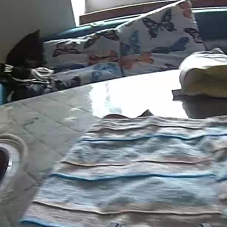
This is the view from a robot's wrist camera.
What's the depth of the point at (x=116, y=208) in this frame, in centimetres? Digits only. 22.1
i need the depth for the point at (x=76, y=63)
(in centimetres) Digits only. 190.7
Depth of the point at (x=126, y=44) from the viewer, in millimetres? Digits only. 1864
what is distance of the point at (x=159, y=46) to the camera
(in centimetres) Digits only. 182.7
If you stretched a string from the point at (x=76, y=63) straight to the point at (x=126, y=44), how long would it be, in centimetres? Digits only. 36.8
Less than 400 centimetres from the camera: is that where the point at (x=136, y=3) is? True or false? true
